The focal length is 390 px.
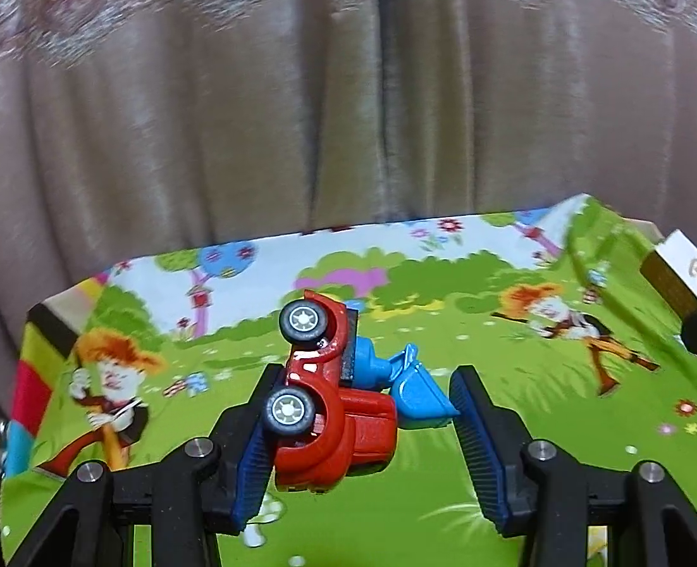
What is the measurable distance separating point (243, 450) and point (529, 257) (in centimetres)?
65.8

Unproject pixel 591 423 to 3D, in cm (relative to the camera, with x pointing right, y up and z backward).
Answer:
(24.1, -14.3, -32.0)

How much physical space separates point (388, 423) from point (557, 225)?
656 millimetres

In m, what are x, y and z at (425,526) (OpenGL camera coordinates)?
(0.058, -0.193, -0.262)

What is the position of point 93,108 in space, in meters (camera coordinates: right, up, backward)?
(-0.395, 0.260, -0.459)

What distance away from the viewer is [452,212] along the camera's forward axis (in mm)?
709

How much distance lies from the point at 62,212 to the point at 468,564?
69.4 centimetres

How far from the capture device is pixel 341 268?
0.639 metres

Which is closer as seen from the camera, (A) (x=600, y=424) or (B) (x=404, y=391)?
(B) (x=404, y=391)

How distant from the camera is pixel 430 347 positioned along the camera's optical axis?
0.470 m

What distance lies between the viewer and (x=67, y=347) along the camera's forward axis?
1.220 ft

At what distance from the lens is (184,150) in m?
0.584

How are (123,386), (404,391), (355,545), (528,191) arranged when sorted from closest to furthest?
(404,391) < (355,545) < (123,386) < (528,191)

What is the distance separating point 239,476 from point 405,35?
0.631 m

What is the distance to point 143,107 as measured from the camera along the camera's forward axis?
523 millimetres

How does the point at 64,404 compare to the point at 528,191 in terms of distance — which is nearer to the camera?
the point at 64,404

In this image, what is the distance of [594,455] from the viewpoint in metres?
0.285

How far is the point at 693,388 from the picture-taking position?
0.312 m

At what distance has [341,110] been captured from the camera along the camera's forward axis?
543 millimetres

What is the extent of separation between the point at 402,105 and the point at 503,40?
0.220 metres

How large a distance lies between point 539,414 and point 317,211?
0.470 meters

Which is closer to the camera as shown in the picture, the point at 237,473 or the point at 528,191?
the point at 237,473

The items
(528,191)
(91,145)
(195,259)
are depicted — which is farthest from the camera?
(528,191)
